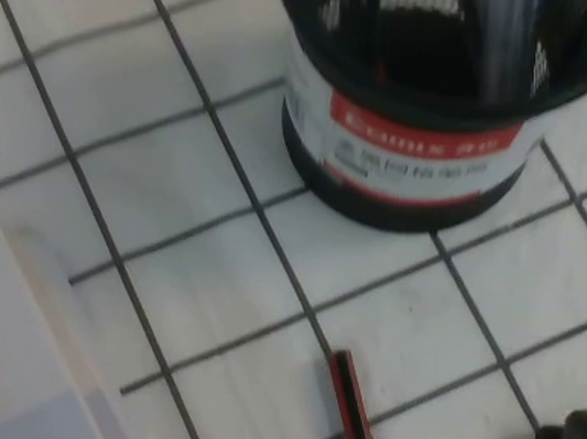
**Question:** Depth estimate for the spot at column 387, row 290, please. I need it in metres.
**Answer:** That's 0.289 m.

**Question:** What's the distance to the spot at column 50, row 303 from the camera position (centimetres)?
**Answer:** Around 24.6 cm.

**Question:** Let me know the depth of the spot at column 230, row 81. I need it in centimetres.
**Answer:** It's 31.4 cm away.

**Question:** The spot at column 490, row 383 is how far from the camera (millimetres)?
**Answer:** That's 278 mm.

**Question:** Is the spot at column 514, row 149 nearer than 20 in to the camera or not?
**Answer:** yes

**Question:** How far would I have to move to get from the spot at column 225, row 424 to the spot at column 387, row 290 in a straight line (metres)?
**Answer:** That's roughly 0.065 m.

